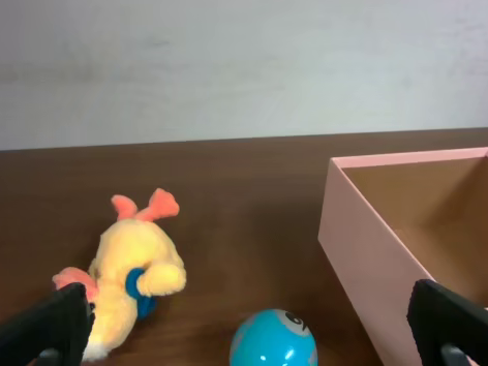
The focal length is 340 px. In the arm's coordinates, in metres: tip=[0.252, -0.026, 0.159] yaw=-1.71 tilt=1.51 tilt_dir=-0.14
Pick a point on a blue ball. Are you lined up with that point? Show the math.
Blue ball: at (273, 338)
Spot straight below the gripper: below the picture
Error right in the picture ~ 0.015 m
Error up in the picture ~ 0.067 m
Picture right, in the arm's axes = (cos(yaw), sin(yaw)) = (cos(-1.71), sin(-1.71)) = (-0.139, -0.990)
Picture up, in the arm's axes = (-sin(yaw), cos(yaw)) = (0.990, -0.139)
Move = error right * picture right + error up * picture up = 0.015 * (-0.139, -0.990) + 0.067 * (0.990, -0.139) = (0.064, -0.024) m
Goal = tip + move = (0.252, -0.026) + (0.064, -0.024) = (0.316, -0.050) m
Distance to move = sqrt(0.064**2 + (-0.024)**2) = 0.068 m
Lined up (within 0.02 m)? 0.068 >= 0.02, so no
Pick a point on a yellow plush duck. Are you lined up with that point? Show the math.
Yellow plush duck: at (133, 273)
Spot straight below the gripper: below the picture
Error right in the picture ~ -0.093 m
Error up in the picture ~ 0.127 m
Picture right, in the arm's axes = (cos(yaw), sin(yaw)) = (cos(-1.71), sin(-1.71)) = (-0.139, -0.990)
Picture up, in the arm's axes = (-sin(yaw), cos(yaw)) = (0.990, -0.139)
Move = error right * picture right + error up * picture up = -0.093 * (-0.139, -0.990) + 0.127 * (0.990, -0.139) = (0.139, 0.074) m
Goal = tip + move = (0.252, -0.026) + (0.139, 0.074) = (0.391, 0.048) m
Distance to move = sqrt(0.139**2 + 0.074**2) = 0.157 m
Lined up (within 0.02 m)? 0.157 >= 0.02, so no
